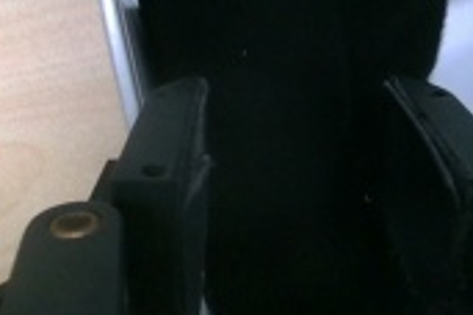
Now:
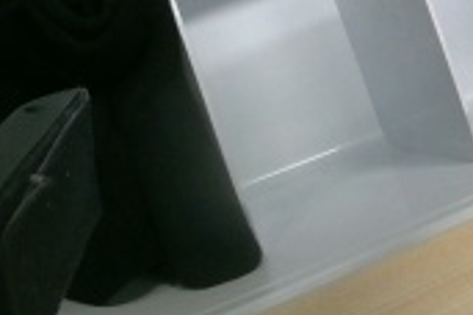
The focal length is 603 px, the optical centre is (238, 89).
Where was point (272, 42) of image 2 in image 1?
[468, 49]
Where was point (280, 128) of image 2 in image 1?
hidden
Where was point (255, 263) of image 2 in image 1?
out of view
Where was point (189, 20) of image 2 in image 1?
hidden
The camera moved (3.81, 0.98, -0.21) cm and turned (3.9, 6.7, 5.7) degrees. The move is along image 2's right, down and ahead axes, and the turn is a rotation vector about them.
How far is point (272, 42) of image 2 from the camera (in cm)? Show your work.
Same point in image 1: (468, 49)
Lens distortion: small
Corrected for the turn = (468, 49) rotated by (-3.9, -6.7, -5.7) degrees = (387, 72)
Parallax in x = 387 − 272 = 115 px
Pixels from centre = 387 − 238 = 149 px
Depth = (focal length × move right − pixels from centre × move ahead) / parallax = (603 × 3.81 − 149 × (-0.21)) / 115 = (2297.43 − (-31.29)) / 115 = 2328.72 / 115 = 20.2 cm
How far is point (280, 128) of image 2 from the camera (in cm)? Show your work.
Same point in image 1: hidden, so can't triangulate
Estimated depth ≈ 19.8 cm
